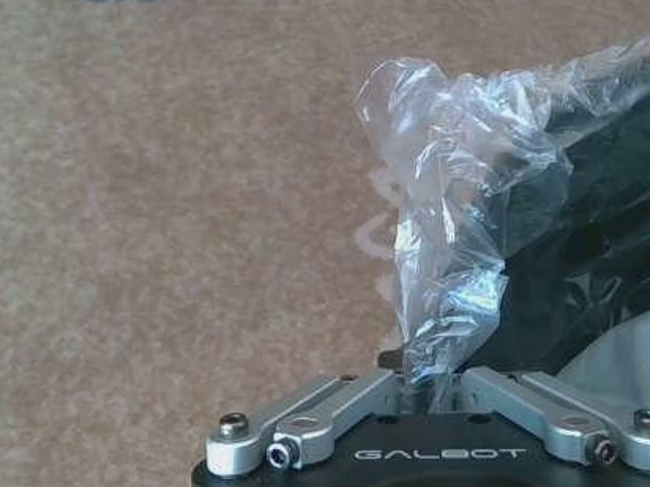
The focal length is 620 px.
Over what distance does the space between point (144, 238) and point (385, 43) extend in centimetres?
29.6

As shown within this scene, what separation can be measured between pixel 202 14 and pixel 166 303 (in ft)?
0.925

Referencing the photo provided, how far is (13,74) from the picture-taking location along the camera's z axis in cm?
52.8

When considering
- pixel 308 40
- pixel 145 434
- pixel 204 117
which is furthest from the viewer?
pixel 308 40

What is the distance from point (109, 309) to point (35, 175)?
12.5 centimetres

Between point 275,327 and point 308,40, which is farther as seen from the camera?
point 308,40

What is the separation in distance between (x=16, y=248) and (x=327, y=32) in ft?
1.076

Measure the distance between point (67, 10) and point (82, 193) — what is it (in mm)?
188

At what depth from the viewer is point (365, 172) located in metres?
0.532

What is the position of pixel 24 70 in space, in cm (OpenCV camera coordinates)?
(-24.6, -14.3, 53.1)

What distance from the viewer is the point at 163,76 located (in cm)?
54.6

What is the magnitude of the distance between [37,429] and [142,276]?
0.387 ft

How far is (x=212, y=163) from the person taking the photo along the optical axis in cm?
51.6

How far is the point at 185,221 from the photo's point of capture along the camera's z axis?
0.491m

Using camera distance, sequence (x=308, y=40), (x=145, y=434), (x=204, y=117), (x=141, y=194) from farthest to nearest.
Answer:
1. (x=308, y=40)
2. (x=204, y=117)
3. (x=141, y=194)
4. (x=145, y=434)

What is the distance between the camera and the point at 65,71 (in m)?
0.535

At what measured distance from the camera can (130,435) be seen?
42.1cm

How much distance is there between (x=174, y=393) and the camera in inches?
17.15

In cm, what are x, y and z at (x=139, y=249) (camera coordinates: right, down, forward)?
(-13.6, 0.4, 47.6)

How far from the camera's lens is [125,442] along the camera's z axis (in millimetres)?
419

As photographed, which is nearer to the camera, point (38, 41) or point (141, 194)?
point (141, 194)

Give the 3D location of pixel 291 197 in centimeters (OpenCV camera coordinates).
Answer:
(-2.7, -3.7, 51.2)
